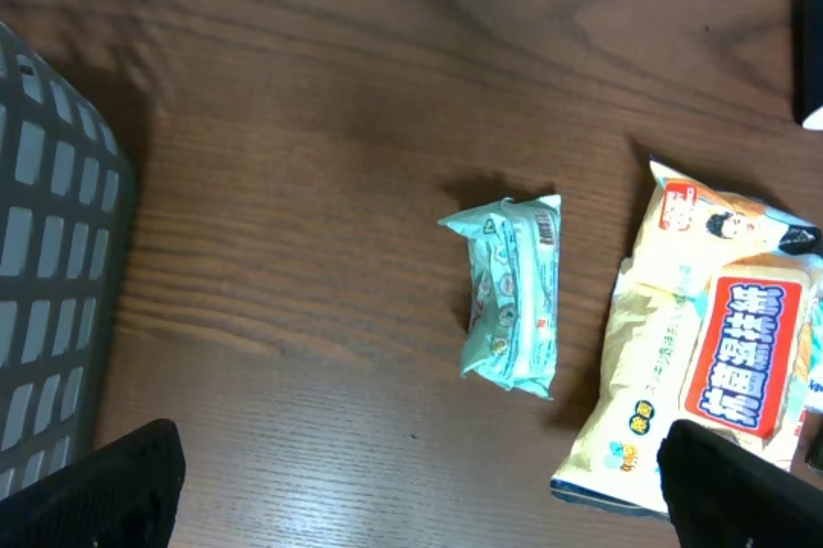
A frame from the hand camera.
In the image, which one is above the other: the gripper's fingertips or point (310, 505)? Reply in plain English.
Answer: The gripper's fingertips appear above point (310, 505) in the image.
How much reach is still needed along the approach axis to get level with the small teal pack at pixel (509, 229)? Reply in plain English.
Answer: The fingertips would come level with the small teal pack at pixel (509, 229) after a forward move of 8in.
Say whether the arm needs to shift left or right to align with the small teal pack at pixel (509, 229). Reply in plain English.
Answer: In this image, the small teal pack at pixel (509, 229) sits on the gripper's right.
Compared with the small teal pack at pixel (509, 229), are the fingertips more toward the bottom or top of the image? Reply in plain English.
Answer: The fingertips are closer to the bottom edge than the small teal pack at pixel (509, 229).
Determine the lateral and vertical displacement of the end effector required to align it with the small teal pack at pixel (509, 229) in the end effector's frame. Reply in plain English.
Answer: The in-plane displacement from the gripper axis to the small teal pack at pixel (509, 229) amounts to 2in to the right and 1in down.
